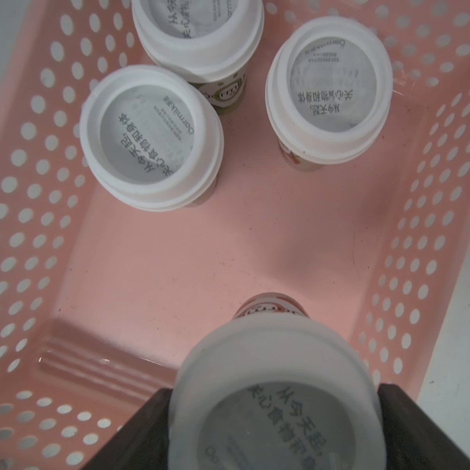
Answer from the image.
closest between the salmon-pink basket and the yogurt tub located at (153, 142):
The yogurt tub.
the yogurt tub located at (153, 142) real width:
7.6cm.
